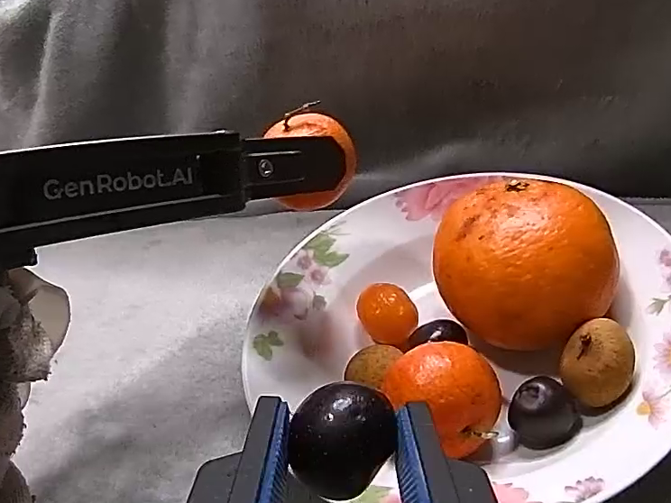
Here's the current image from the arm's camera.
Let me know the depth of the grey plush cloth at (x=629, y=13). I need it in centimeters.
About 21.3 cm
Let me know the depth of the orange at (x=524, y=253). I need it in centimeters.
About 17.8 cm
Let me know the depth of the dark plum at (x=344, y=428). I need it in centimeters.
About 11.5 cm
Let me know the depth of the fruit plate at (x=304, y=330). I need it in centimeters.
About 22.6 cm
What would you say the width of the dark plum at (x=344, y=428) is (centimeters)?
About 2.2 cm
